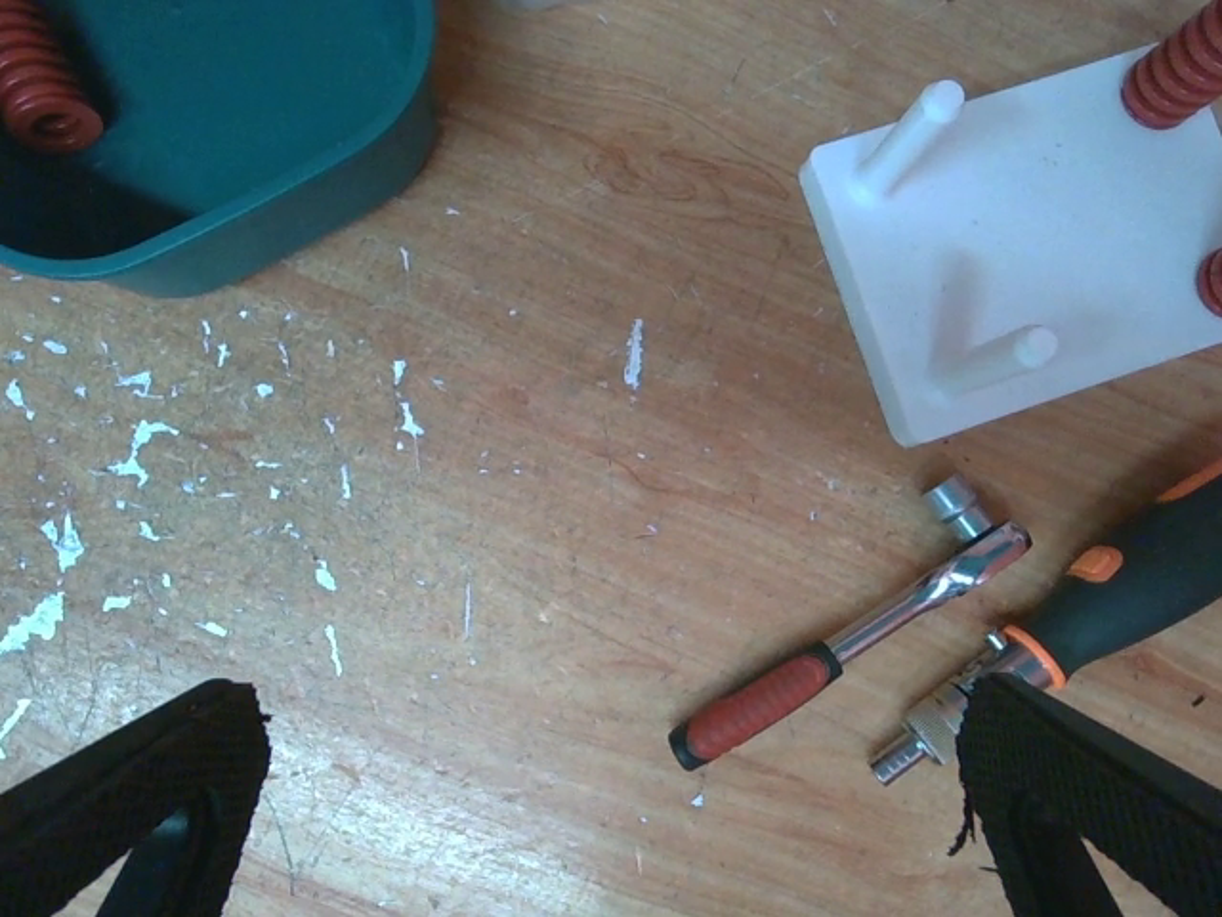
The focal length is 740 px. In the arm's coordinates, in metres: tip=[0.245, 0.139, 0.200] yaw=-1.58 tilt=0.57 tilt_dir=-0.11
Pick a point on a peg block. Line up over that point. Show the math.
Peg block: at (1032, 249)
Where the gripper would land: (586, 593)
Error right in the picture ≈ 0.171 m
Error up in the picture ≈ 0.129 m
Picture right, in the arm's axes = (cos(yaw), sin(yaw)) = (cos(-1.58), sin(-1.58)) = (-0.009, -1.000)
Picture up, in the arm's axes = (-sin(yaw), cos(yaw)) = (1.000, -0.009)
Move = error right · picture right + error up · picture up = 0.171 · (-0.009, -1.000) + 0.129 · (1.000, -0.009) = (0.127, -0.172) m
Target = tip + move = (0.245, 0.139) + (0.127, -0.172) = (0.372, -0.033) m
Distance to move = √(0.127² + (-0.172)²) = 0.214 m
Already lined up (within 0.02 m)? 0.214 ≥ 0.02, so no
